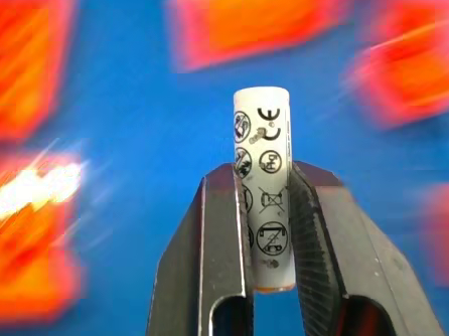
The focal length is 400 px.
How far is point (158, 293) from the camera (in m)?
0.06
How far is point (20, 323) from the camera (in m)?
0.11
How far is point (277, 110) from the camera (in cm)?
9.4
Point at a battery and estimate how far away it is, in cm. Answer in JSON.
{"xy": [262, 183], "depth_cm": 9.1}
